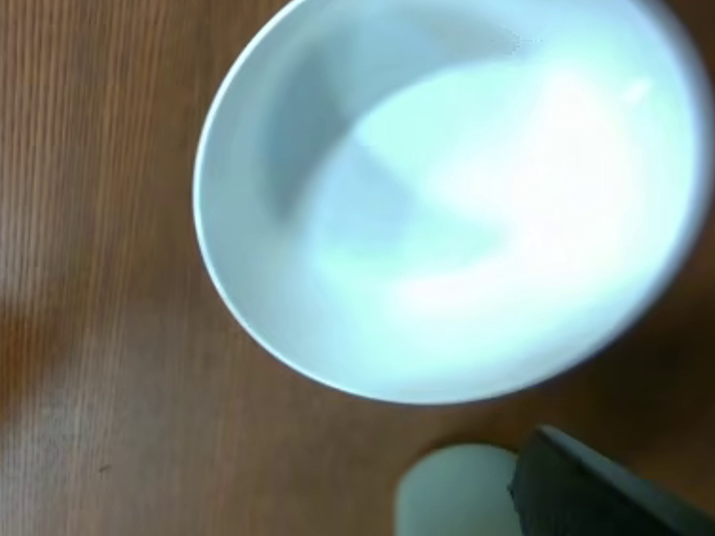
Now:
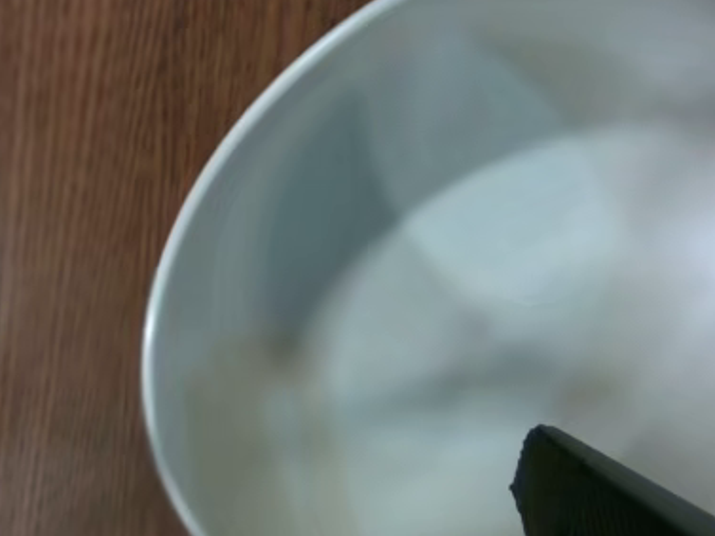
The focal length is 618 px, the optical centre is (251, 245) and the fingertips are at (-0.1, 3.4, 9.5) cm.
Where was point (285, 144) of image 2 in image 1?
[275, 79]
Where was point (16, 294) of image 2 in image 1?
[107, 187]
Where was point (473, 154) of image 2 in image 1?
[396, 79]
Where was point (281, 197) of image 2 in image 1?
[274, 114]
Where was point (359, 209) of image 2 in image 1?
[324, 119]
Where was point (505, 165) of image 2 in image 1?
[417, 85]
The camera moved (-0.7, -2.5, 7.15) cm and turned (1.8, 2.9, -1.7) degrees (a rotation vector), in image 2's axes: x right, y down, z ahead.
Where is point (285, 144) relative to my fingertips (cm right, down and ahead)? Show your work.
Same point in image 1: (275, 79)
Lens distortion: small
With the camera's turn undone = (275, 79) rotated by (-1.8, -2.9, 1.7) degrees = (248, 100)
Shift in y = 100 - 144 = -44 px
Pixels from centre = 100 - 245 = -145 px
Depth = (focal length * move down - pixels from centre * move ahead) / shift = (618 * (-2.5) - (-145) * 7.15) / (-44) = (-1545 - (-1036.75)) / (-44) = -508.25 / (-44) = 11.6 cm
Right of the camera = (x - centre x) * depth / focal length = (285 - 251) * 11.6 / 618 = 0.6 cm
Down from the camera = (y - centre y) * depth / focal length = (144 - 245) * 11.6 / 618 = -1.9 cm
Offset = (right, down, depth) - fingertips = (0.6, -1.9, 11.6) - (-0.1, 3.4, 9.5) = (0.7, -5.3, 2.1) cm
Would closing now pinch that exact spot? no
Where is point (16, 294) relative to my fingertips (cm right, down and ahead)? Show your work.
Same point in image 1: (107, 187)
Lens distortion: small
With the camera's turn undone = (107, 187) rotated by (-1.8, -2.9, 1.7) degrees = (76, 201)
Shift in y = 201 - 294 = -93 px
Pixels from centre = 201 - 245 = -44 px
Depth = (focal length * move down - pixels from centre * move ahead) / shift = (618 * (-2.5) - (-44) * 7.15) / (-93) = (-1545 - (-314.6)) / (-93) = -1230.4 / (-93) = 13.2 cm
Right of the camera = (x - centre x) * depth / focal length = (16 - 251) * 13.2 / 618 = -5.0 cm
Down from the camera = (y - centre y) * depth / focal length = (294 - 245) * 13.2 / 618 = 1.0 cm
Offset = (right, down, depth) - fingertips = (-5.0, 1.0, 13.2) - (-0.1, 3.4, 9.5) = (-4.9, -2.4, 3.7) cm
Would closing now pinch that exact spot? no
